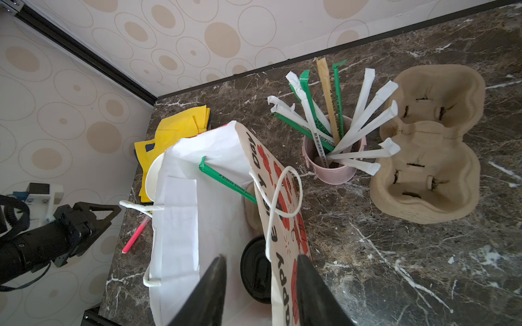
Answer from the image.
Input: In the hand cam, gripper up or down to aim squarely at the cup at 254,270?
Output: Down.
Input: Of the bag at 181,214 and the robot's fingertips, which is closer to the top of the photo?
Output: The bag at 181,214.
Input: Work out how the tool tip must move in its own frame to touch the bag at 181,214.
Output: Left 4 in, down 3 in and forward 5 in.
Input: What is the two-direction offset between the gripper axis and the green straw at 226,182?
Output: Left 2 in and down 3 in.
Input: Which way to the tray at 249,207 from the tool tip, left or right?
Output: Left.
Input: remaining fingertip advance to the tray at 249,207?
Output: Approximately 10 in.
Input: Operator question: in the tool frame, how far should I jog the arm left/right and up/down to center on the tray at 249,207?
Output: Left 1 in and down 7 in.
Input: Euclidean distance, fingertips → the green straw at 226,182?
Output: Approximately 9 in.
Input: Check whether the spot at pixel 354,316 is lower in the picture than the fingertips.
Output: Yes.
